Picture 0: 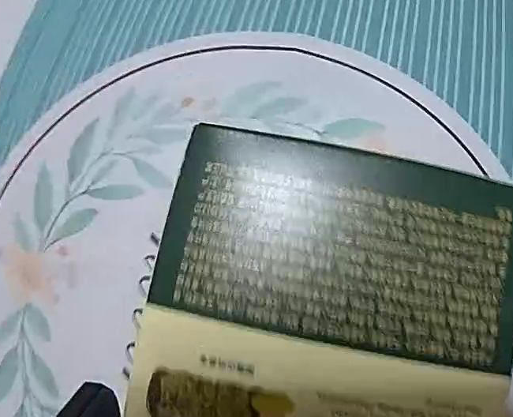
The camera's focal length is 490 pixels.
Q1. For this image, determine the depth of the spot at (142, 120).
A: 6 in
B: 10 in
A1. A

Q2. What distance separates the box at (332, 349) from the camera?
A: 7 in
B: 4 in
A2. B

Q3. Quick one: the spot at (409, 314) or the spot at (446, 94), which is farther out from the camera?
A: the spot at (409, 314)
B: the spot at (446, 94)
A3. B

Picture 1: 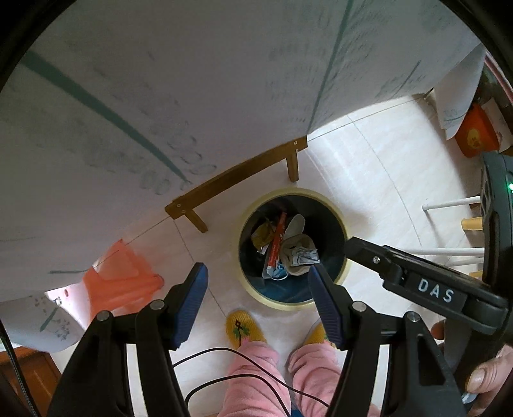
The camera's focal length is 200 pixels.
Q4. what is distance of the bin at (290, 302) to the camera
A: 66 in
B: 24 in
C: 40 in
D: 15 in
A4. D

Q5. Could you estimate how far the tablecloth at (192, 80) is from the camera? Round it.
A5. 2 in

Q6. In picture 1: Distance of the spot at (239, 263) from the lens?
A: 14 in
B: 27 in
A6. A

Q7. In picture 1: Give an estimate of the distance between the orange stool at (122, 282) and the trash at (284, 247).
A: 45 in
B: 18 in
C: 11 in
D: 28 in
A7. B

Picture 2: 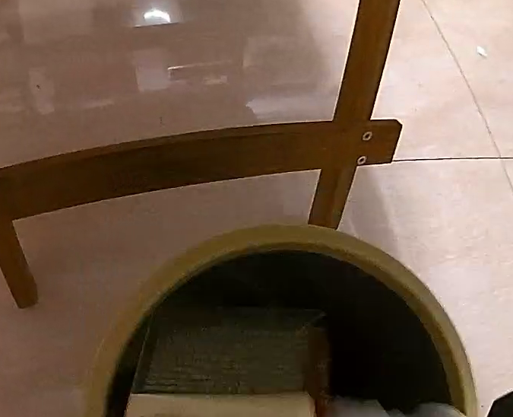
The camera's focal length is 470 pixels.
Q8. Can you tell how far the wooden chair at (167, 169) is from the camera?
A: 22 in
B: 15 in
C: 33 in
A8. B

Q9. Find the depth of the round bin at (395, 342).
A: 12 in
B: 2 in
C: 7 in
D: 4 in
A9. A

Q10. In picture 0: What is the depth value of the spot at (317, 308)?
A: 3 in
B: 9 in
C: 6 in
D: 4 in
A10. D

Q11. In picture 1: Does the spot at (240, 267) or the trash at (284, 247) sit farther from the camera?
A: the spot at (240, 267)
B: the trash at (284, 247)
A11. B

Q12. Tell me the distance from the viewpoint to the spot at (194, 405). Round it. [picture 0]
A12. 4 in

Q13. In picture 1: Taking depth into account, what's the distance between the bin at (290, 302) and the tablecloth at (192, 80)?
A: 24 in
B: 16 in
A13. B

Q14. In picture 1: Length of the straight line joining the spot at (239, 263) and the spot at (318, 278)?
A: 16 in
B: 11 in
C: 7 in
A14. B

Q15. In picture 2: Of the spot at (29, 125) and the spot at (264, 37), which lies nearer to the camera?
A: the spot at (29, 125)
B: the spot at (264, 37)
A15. A

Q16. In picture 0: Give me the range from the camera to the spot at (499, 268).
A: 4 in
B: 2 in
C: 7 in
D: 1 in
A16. A

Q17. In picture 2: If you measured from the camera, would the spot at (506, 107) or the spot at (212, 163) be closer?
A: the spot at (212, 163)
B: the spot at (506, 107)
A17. A

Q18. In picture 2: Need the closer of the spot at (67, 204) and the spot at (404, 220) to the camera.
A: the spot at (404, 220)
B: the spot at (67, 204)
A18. B

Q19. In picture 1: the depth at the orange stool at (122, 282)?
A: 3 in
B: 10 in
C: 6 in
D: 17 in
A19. D

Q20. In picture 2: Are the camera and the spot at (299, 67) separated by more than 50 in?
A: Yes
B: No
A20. B

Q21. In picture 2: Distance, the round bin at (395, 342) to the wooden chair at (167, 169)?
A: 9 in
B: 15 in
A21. A

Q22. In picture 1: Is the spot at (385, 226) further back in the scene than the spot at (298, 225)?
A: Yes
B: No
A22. A

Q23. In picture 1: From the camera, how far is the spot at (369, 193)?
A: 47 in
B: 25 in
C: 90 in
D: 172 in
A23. B

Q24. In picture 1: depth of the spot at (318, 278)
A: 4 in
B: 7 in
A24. A

